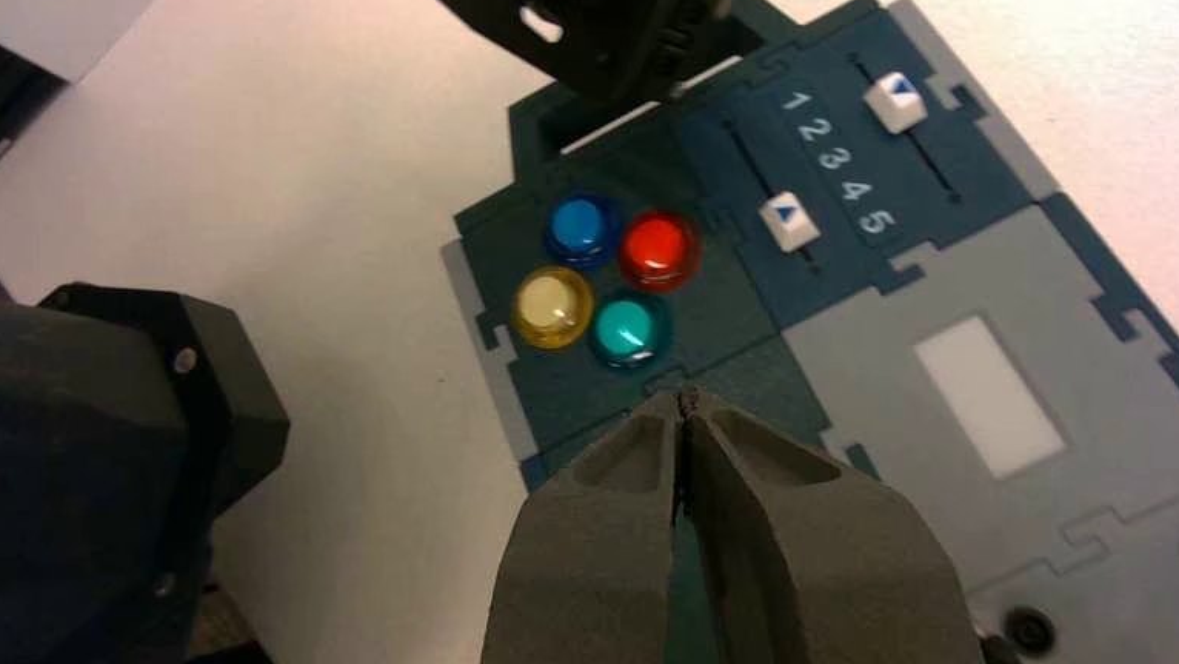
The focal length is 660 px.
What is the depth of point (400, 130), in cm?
41.4
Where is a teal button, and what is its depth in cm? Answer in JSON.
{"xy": [624, 325], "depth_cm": 24.3}
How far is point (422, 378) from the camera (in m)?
0.36
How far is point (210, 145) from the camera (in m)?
0.45
